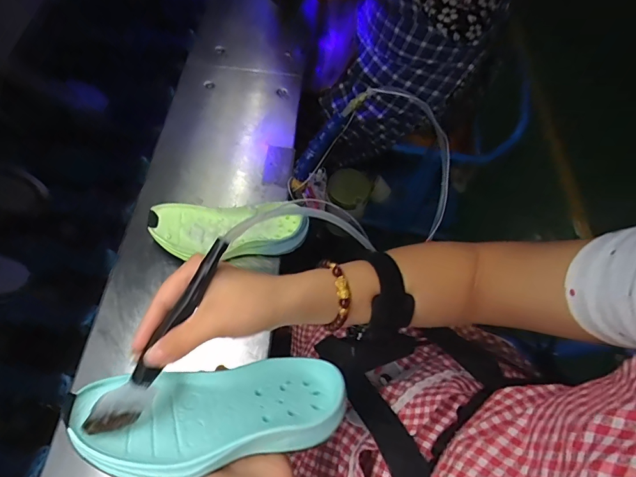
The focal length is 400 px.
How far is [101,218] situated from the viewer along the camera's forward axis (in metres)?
0.706

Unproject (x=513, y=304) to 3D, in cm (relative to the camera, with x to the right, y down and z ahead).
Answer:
(15.0, 5.1, 33.0)

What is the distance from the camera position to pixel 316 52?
0.995 m

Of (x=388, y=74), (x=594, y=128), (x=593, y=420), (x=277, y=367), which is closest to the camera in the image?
(x=593, y=420)

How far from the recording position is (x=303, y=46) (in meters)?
0.927

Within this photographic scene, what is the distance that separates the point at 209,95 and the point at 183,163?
0.578 ft

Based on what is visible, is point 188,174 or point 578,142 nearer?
point 188,174

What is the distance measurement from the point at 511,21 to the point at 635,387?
31.59 inches

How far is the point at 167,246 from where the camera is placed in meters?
0.549

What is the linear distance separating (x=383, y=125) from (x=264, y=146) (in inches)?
16.10

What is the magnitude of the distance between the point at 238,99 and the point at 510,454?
0.692m

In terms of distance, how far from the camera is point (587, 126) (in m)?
1.339

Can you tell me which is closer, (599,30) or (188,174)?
(188,174)

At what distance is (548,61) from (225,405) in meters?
1.109

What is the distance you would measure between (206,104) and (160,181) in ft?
0.619

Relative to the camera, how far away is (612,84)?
120.0 cm

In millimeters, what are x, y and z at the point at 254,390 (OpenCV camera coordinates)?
(-56, 132, 348)

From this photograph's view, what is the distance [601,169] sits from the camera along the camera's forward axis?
152.5 cm

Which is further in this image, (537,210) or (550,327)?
(537,210)

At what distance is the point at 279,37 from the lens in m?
0.911

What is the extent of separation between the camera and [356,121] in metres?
1.014

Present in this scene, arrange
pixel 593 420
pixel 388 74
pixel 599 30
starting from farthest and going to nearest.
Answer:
pixel 599 30, pixel 388 74, pixel 593 420

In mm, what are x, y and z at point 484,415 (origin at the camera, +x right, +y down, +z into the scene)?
(127, 137, 327)
